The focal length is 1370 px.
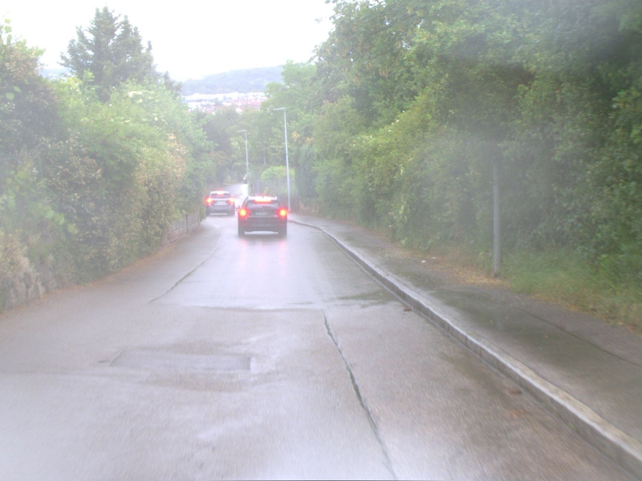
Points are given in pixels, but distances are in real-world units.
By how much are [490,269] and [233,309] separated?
22.9ft

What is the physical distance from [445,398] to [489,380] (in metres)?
1.14

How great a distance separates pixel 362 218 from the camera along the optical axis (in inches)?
2165

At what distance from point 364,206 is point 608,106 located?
4492cm

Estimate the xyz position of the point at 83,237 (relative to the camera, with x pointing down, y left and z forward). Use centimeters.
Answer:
(-4, 403, 2335)

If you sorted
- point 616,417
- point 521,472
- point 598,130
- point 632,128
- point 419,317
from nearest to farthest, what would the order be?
point 521,472 → point 616,417 → point 632,128 → point 598,130 → point 419,317

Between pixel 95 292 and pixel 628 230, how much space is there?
27.6ft

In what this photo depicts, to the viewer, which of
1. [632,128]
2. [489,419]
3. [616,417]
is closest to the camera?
[616,417]

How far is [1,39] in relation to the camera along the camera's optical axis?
74.6 ft

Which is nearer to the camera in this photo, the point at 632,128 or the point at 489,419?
the point at 489,419

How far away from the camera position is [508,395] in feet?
34.6

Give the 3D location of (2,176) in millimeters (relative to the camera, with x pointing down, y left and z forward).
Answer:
(-958, 4766, 20582)

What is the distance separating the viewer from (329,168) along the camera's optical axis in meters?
64.9

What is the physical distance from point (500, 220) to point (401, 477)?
17011 mm

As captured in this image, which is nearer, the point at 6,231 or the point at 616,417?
the point at 616,417

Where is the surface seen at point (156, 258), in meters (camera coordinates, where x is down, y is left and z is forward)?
(0.38, 3.58, 29.92)

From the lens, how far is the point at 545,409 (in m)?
9.77

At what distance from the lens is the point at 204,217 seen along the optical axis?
5101cm

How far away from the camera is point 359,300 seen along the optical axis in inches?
776

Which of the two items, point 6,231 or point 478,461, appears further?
point 6,231

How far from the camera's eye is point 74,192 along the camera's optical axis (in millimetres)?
23367

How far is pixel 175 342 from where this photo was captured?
13946 mm

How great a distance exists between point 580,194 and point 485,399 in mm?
8060
